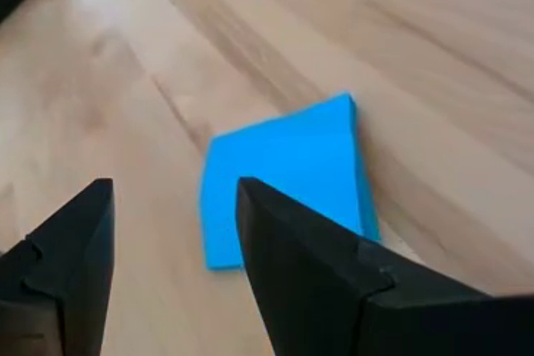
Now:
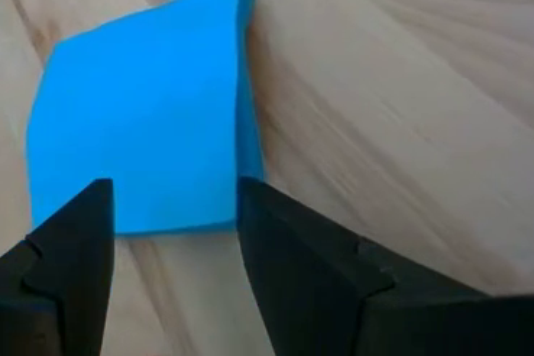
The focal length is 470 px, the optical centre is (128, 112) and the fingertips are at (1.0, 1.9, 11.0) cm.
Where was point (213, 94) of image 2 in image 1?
[336, 170]
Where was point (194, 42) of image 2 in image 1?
[320, 138]
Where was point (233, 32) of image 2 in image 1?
[348, 132]
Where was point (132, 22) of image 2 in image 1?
[269, 125]
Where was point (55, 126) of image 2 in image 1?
[222, 193]
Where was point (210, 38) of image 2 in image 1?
[331, 135]
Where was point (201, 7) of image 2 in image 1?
[321, 116]
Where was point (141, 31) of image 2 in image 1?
[277, 131]
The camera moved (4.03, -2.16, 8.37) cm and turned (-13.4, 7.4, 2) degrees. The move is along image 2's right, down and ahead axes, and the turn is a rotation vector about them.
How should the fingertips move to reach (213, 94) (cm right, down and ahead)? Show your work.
In image 1: (336, 170)
Lens distortion: small
With the camera's turn undone = (336, 170) rotated by (13.4, -7.4, -2) degrees = (267, 53)
Disparity in x = 267 - 213 = 54 px
Pixels from centre = 267 - 128 = 139 px
Depth = (focal length * move right - pixels from centre * move ahead) / disparity = (470 * 4.03 - 139 * 8.37) / 54 = (1894.1 - 1163.43) / 54 = 730.67 / 54 = 13.5 cm
Right of the camera = (x - centre x) * depth / focal length = (213 - 128) * 13.5 / 470 = 2.4 cm
Down from the camera = (y - centre y) * depth / focal length = (94 - 112) * 13.5 / 470 = -0.5 cm
From the fingertips = (right, down, depth) - fingertips = (2.4, -0.5, 13.5) - (1.0, 1.9, 11.0) = (1.4, -2.4, 2.5) cm
Between the fingers? no
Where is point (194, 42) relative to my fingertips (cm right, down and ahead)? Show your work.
In image 1: (320, 138)
Lens distortion: small
With the camera's turn undone = (320, 138) rotated by (13.4, -7.4, -2) degrees = (253, 23)
Disparity in x = 253 - 194 = 59 px
Pixels from centre = 253 - 128 = 125 px
Depth = (focal length * move right - pixels from centre * move ahead) / disparity = (470 * 4.03 - 125 * 8.37) / 59 = (1894.1 - 1046.25) / 59 = 847.85 / 59 = 14.4 cm
Right of the camera = (x - centre x) * depth / focal length = (194 - 128) * 14.4 / 470 = 2.0 cm
Down from the camera = (y - centre y) * depth / focal length = (42 - 112) * 14.4 / 470 = -2.1 cm
From the fingertips = (right, down, depth) - fingertips = (2.0, -2.1, 14.4) - (1.0, 1.9, 11.0) = (1.0, -4.0, 3.4) cm
Between the fingers? no
